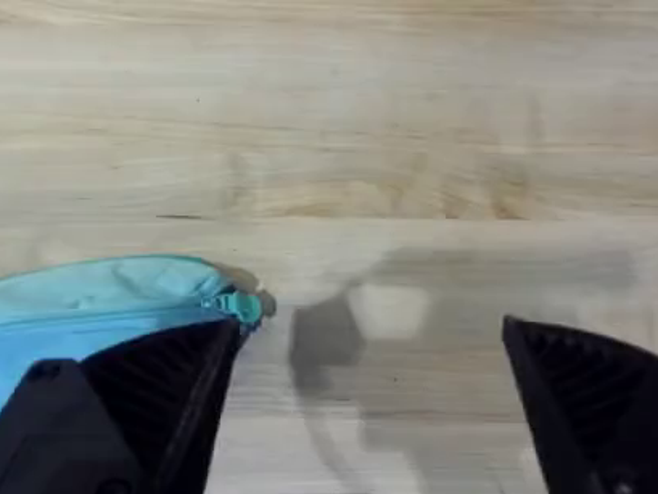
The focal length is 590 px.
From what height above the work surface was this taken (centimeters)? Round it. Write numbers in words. Forty centimetres
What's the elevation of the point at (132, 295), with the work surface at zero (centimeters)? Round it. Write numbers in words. Five centimetres
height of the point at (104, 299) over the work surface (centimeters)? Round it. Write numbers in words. Six centimetres
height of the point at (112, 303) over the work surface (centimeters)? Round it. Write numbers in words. Six centimetres
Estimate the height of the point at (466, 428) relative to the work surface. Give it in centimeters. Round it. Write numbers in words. Zero centimetres
